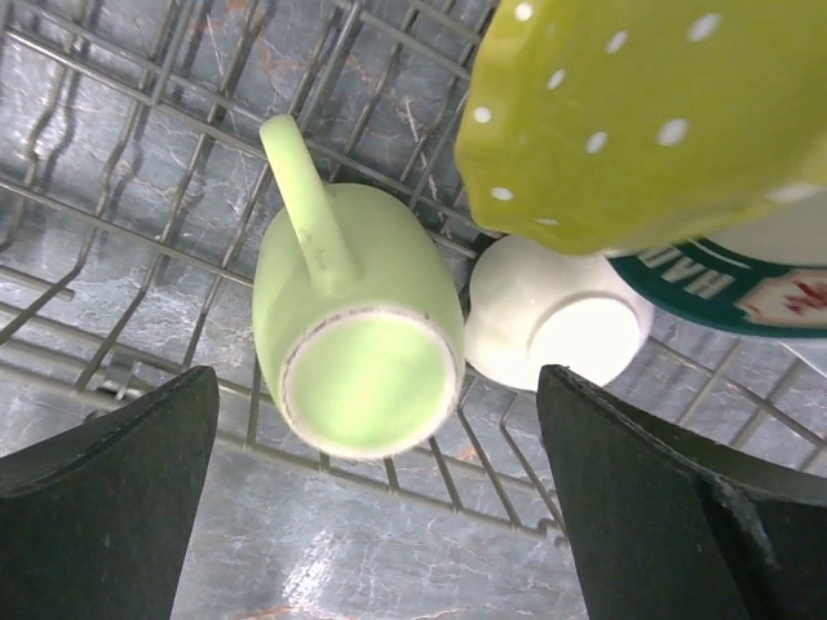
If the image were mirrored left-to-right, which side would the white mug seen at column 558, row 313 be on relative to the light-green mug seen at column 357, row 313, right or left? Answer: Left.
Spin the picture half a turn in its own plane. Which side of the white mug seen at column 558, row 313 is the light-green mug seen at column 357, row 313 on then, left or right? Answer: Right.
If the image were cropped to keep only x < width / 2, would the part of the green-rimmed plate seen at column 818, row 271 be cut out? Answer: Yes.
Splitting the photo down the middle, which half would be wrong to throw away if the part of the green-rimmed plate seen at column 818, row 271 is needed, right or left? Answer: Right.
